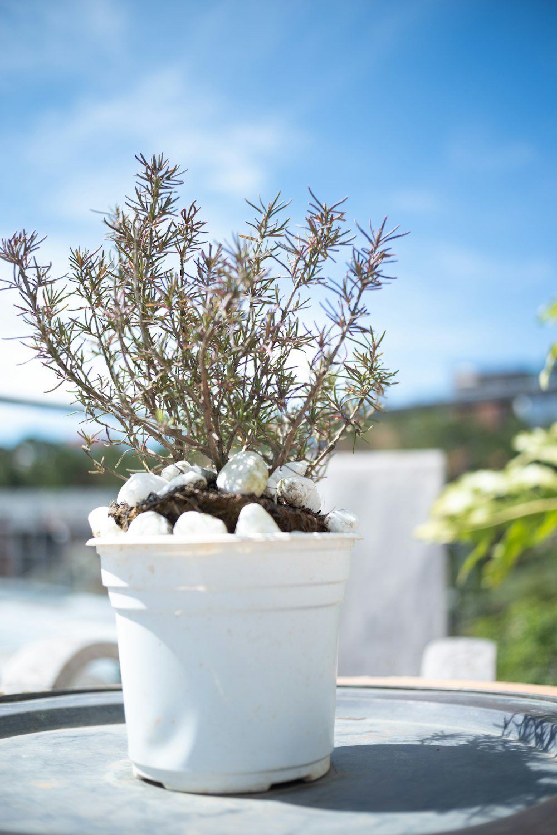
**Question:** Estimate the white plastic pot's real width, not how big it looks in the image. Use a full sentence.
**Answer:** The physical width of the white plastic pot comes out to 131 mm.

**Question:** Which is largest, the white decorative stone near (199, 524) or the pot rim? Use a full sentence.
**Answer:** Between the white decorative stone near (199, 524) and the pot rim, the one that would be longer end to end is the pot rim.

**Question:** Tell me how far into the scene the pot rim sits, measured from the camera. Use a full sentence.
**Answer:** The z-distance from the camera to the pot rim is 553 mm.

